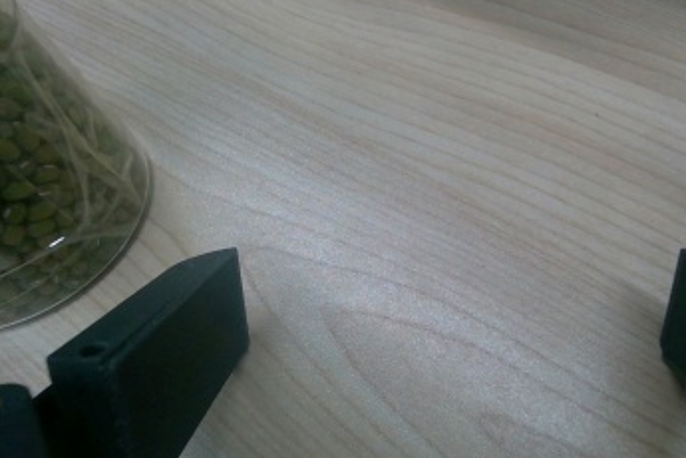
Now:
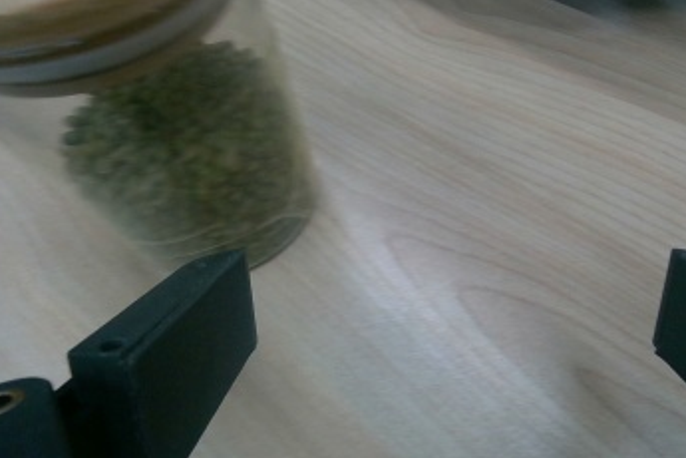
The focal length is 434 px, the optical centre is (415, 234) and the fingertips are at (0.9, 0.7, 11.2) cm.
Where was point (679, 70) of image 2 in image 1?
[613, 12]
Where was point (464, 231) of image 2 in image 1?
[340, 237]
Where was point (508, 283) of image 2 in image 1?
[394, 303]
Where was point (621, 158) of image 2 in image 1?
[544, 126]
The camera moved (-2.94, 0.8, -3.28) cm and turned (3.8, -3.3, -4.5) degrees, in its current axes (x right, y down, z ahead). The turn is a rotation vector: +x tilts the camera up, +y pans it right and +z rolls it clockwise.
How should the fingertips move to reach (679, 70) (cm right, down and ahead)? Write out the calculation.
Same point in image 1: (613, 12)
Lens distortion: small
With the camera's turn undone = (613, 12) rotated by (-3.8, 3.3, 4.5) degrees = (653, 58)
Parallax in x = 653 - 679 = -26 px
Pixels from centre = 653 - 415 = 238 px
Depth = (focal length × move right - pixels from centre × move ahead) / parallax = (434 × (-2.94) - 238 × (-3.28)) / (-26) = (-1275.96 - (-780.64)) / (-26) = -495.32 / (-26) = 19.1 cm
Right of the camera = (x - centre x) × depth / focal length = (679 - 415) × 19.1 / 434 = 11.6 cm
Down from the camera = (y - centre y) × depth / focal length = (70 - 234) × 19.1 / 434 = -7.2 cm
Offset = (right, down, depth) - fingertips = (11.6, -7.2, 19.1) - (0.9, 0.7, 11.2) = (10.7, -7.9, 7.9) cm
Is that point where the fingertips would close? no
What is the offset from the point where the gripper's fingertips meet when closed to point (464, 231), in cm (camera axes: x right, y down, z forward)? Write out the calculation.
Same point in image 1: (340, 237)
Lens distortion: small
With the camera's turn undone = (340, 237) rotated by (-3.8, 3.3, 4.5) degrees = (364, 261)
Parallax in x = 364 - 464 = -100 px
Pixels from centre = 364 - 415 = -51 px
Depth = (focal length × move right - pixels from centre × move ahead) / parallax = (434 × (-2.94) - (-51) × (-3.28)) / (-100) = (-1275.96 - 167.28) / (-100) = -1443.24 / (-100) = 14.4 cm
Right of the camera = (x - centre x) × depth / focal length = (464 - 415) × 14.4 / 434 = 1.6 cm
Down from the camera = (y - centre y) × depth / focal length = (231 - 234) × 14.4 / 434 = -0.1 cm
Offset = (right, down, depth) - fingertips = (1.6, -0.1, 14.4) - (0.9, 0.7, 11.2) = (0.7, -0.8, 3.2) cm
Is that point where the fingertips would close? no
